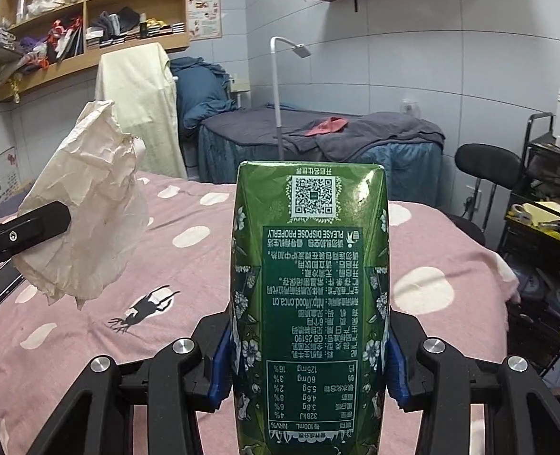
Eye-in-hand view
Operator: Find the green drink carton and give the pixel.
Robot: [311, 321]
